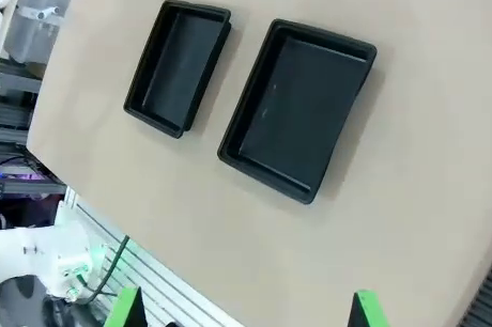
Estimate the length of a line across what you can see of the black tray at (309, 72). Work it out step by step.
Actual size ≈ 19.1 cm
Edge pixels: (262, 182), (327, 31)
Size in pixels = √((327 - 262)² + (182 - 31)²) = 164 px
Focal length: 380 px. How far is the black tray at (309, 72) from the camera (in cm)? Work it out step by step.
Depth = focal length × actual size / size in pixels = 380 × 19.1 / 164 = 44.3 cm
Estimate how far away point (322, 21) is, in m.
0.432
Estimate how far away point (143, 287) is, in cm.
79.8
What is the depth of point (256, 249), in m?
0.481
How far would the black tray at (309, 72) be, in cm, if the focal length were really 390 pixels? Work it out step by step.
Depth = focal length × actual size / size in pixels = 390 × 19.1 / 164 = 45.4 cm
